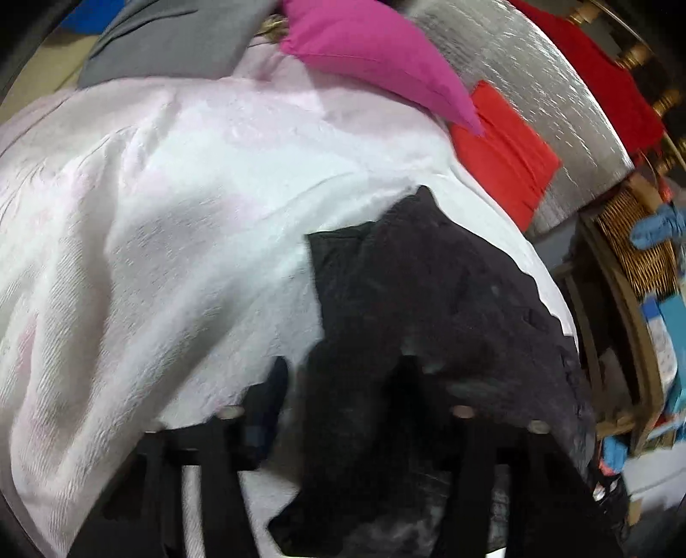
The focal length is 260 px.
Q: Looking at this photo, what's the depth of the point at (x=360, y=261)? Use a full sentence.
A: Seen from the camera, the point at (x=360, y=261) lies at a depth of 6.7 in.
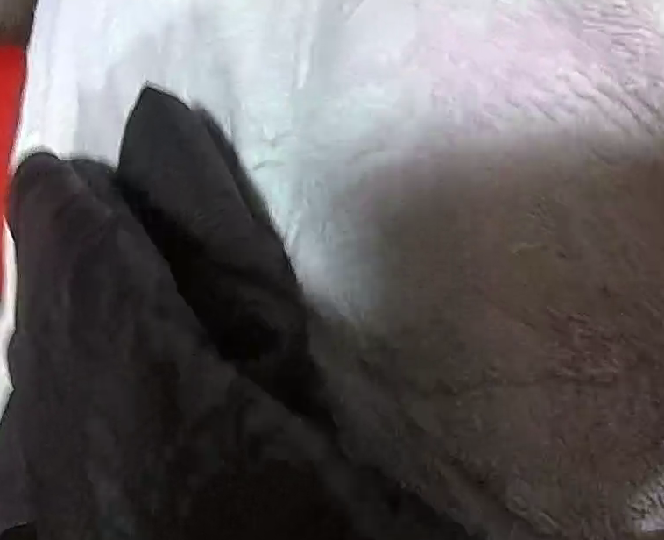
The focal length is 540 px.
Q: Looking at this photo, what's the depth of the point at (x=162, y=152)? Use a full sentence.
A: Seen from the camera, the point at (x=162, y=152) lies at a depth of 6.6 in.
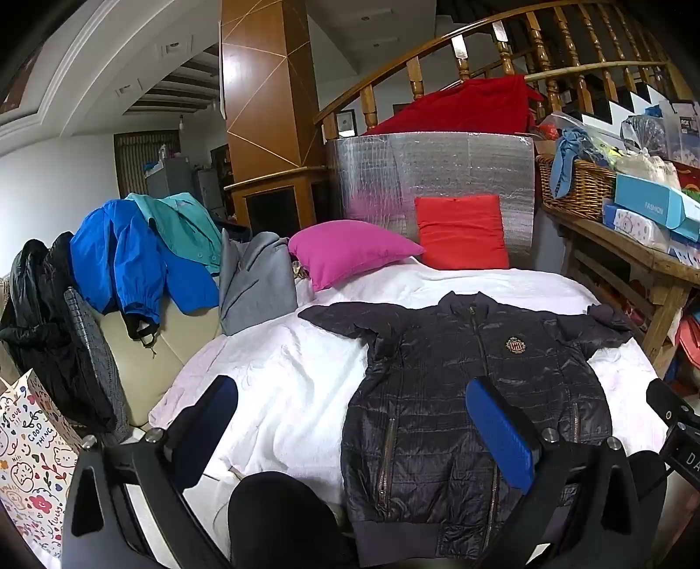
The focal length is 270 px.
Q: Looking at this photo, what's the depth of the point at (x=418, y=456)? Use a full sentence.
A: Seen from the camera, the point at (x=418, y=456) lies at a depth of 13.6 in.
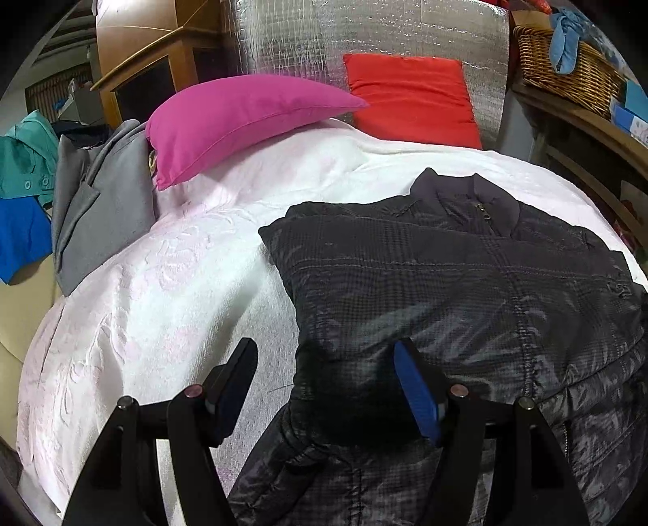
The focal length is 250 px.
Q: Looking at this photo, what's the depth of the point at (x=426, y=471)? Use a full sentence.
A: Seen from the camera, the point at (x=426, y=471) lies at a depth of 4.2 in.
